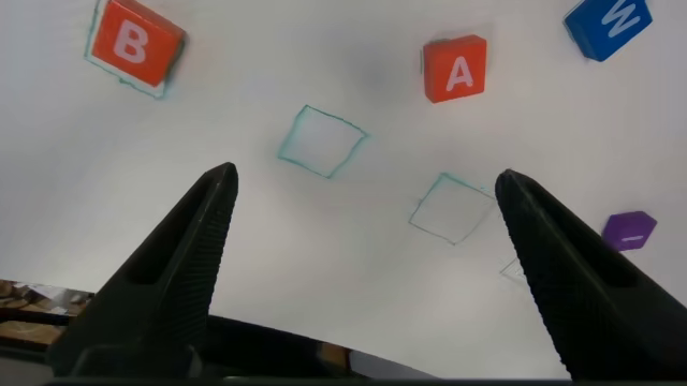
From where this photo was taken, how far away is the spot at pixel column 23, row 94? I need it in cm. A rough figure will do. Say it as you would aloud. eighteen centimetres
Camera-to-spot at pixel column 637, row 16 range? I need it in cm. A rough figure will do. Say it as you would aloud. eighteen centimetres
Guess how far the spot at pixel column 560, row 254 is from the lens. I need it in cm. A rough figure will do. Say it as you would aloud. nine centimetres
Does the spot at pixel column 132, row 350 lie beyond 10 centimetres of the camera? nope
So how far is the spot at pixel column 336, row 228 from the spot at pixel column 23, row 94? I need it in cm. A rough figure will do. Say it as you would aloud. twenty centimetres
